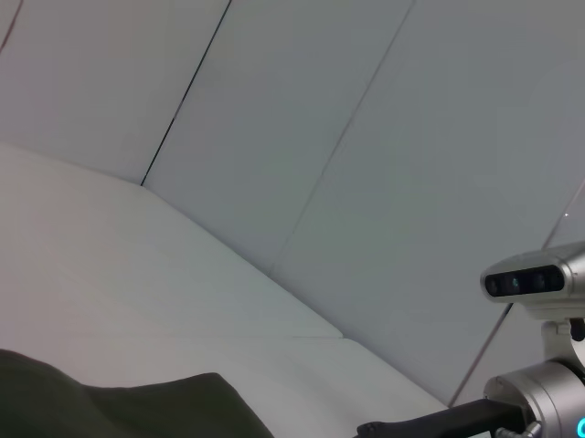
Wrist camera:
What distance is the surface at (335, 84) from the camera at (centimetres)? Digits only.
101.5
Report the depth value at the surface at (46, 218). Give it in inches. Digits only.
27.8
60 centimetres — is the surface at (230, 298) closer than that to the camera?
nope
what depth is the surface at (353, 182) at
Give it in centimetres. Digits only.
96.8
